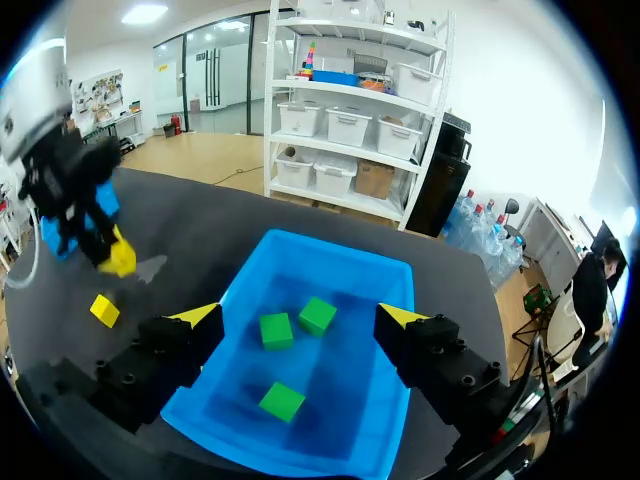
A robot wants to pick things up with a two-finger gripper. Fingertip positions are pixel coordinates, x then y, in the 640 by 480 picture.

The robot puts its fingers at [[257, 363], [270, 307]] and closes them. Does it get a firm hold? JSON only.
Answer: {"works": false, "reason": "blocked"}

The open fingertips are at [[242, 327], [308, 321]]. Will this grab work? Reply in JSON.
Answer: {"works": false, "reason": "blocked"}

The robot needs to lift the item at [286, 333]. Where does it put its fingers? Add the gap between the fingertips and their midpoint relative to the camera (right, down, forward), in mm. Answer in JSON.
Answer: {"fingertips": [[271, 365], [281, 308]], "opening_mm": 70, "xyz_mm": [-33, 110, 207]}

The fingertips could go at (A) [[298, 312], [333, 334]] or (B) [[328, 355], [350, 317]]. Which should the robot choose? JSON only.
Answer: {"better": "A", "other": "misses"}

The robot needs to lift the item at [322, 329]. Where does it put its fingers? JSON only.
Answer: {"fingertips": [[296, 311], [336, 332]]}

